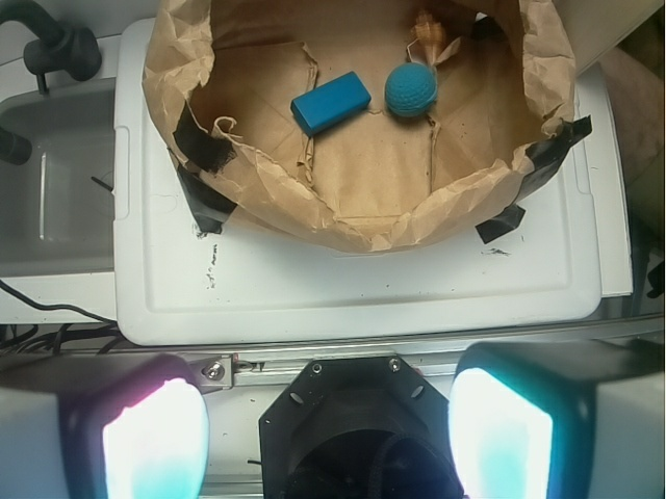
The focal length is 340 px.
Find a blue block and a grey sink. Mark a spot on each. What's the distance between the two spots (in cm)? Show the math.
Blue block: pixel (329, 103), depth ~ 27.4 cm
Grey sink: pixel (52, 176), depth ~ 29.9 cm
Gap in the image plane ~ 25.8 cm
Depth gap = 29.9 - 27.4 = 2.5 cm
Total distance = sqrt(gap in the image plane**2 + depth gap**2) = sqrt(25.8**2 + 2.5**2) = 25.9 cm
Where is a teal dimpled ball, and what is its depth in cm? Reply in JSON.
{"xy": [411, 89], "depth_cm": 25.8}
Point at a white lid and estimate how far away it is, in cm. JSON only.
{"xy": [342, 287], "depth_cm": 28.0}
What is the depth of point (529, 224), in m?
0.280
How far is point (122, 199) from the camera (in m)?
0.288
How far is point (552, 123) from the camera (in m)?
0.178
